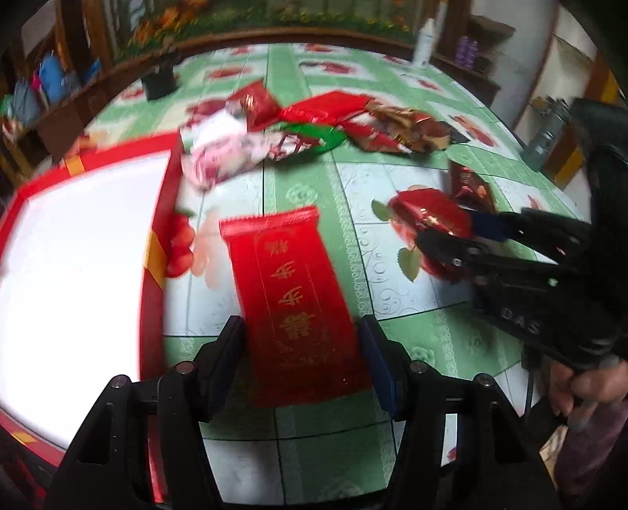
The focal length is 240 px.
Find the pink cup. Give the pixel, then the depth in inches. I don't see any pink cup in this image.
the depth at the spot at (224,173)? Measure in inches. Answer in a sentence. The z-distance from the camera to the spot at (224,173) is 6.7 inches.
